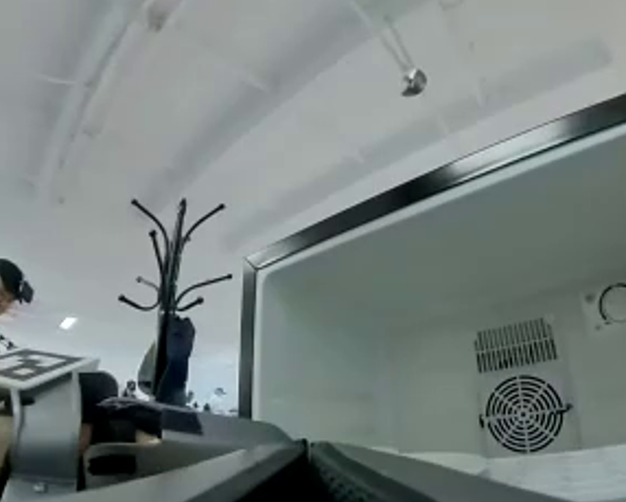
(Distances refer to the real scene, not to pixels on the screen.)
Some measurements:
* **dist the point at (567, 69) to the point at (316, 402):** 4.67 metres
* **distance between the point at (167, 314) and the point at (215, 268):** 5.38 metres
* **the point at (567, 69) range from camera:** 3.10 metres
